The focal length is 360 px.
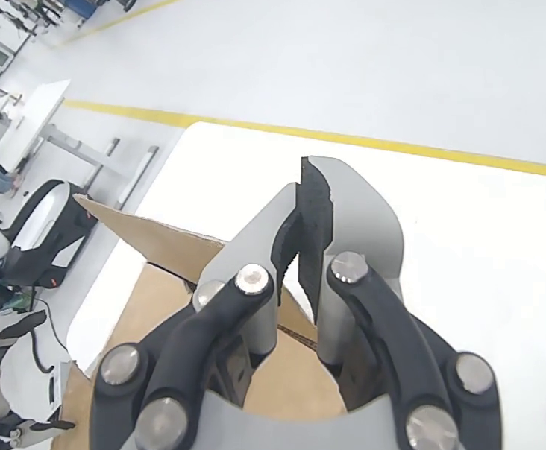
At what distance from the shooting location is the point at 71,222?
2278mm

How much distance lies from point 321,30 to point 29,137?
5.274 ft

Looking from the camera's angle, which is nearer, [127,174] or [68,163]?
[127,174]

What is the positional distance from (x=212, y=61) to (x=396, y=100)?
1.537m

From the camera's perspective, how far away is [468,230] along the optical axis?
1.217ft

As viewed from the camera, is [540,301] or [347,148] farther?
[347,148]

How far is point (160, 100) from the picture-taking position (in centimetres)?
263.1

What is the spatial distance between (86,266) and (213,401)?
247.4 centimetres

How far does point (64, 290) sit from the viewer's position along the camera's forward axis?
7.572ft

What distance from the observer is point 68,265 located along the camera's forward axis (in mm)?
2369

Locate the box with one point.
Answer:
(168, 252)

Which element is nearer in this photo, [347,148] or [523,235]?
[523,235]

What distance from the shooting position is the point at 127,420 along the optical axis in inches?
2.66

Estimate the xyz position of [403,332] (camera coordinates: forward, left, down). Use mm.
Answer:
(73, -26, 22)

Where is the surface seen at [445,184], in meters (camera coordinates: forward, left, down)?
(0.405, -0.201, -0.046)

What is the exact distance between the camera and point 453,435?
5.7 centimetres

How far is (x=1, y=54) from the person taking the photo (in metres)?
5.653

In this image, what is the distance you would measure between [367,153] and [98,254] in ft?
6.949
